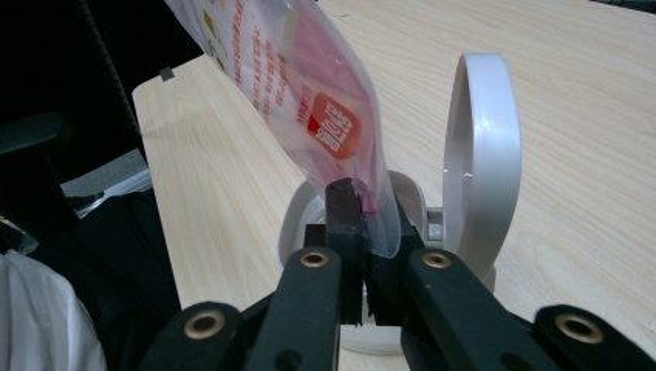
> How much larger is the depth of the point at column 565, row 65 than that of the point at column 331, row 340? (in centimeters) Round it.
32 centimeters
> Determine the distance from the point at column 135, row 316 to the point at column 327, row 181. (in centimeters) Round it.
33 centimeters
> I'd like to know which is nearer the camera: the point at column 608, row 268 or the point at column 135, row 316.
the point at column 608, row 268
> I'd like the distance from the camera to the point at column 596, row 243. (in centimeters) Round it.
24 centimeters
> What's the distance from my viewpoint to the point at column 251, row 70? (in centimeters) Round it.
12 centimeters
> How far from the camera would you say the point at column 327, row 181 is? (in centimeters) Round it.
12 centimeters
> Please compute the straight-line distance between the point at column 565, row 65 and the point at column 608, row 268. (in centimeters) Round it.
25 centimeters
